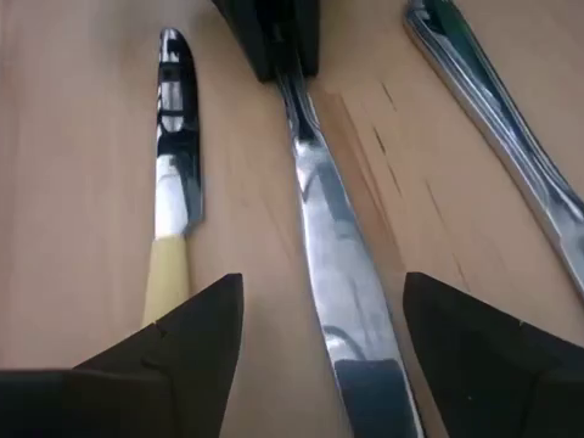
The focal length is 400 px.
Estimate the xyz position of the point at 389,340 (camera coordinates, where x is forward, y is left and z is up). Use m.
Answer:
(0.106, -0.026, -0.033)

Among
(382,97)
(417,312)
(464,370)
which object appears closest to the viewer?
(464,370)

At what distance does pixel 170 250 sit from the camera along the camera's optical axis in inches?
4.92

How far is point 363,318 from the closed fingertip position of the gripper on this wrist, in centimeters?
1.2

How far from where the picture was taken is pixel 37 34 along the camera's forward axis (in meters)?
0.191

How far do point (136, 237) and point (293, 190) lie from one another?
0.055m

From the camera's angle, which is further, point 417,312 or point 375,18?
point 375,18

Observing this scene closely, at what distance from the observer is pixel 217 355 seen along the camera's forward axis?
7.9cm

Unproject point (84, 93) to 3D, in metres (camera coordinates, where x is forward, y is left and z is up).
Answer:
(0.167, 0.088, 0.054)

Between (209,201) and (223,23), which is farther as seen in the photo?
(223,23)

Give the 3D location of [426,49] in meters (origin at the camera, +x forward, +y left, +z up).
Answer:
(0.148, -0.051, 0.064)

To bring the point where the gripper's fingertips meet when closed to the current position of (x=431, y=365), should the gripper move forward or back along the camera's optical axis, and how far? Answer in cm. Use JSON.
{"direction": "back", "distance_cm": 1.8}

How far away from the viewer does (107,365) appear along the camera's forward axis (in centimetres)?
5.8

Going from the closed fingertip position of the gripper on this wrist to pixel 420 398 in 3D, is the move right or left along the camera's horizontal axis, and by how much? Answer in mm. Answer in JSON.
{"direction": "right", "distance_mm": 22}

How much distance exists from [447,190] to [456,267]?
2.5 centimetres

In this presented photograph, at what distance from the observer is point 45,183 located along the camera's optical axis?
14.8cm

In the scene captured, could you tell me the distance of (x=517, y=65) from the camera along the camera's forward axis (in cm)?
14.0

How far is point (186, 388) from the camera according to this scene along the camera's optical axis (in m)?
0.063

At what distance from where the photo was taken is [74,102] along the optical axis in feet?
0.543

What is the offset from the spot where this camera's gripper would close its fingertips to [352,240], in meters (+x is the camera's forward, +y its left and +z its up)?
(0.009, -0.008, 0.013)

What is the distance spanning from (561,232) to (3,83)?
22.8 cm

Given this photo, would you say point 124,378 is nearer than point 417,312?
Yes

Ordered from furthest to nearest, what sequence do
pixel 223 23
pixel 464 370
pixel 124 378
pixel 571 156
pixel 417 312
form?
1. pixel 223 23
2. pixel 571 156
3. pixel 417 312
4. pixel 464 370
5. pixel 124 378

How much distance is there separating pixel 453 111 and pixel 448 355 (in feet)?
0.288

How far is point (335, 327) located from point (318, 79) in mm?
94

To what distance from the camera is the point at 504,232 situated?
0.115 m
